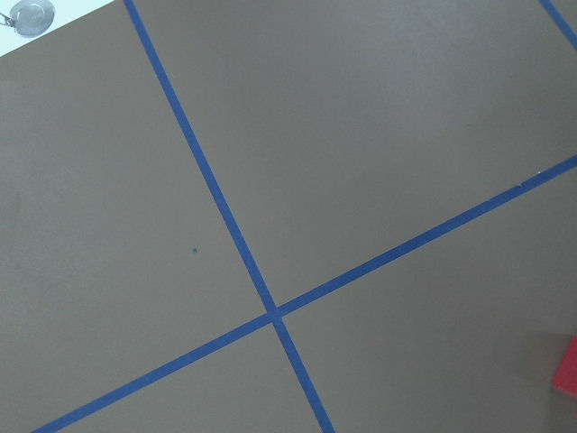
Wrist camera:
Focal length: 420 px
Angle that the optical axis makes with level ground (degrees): 77
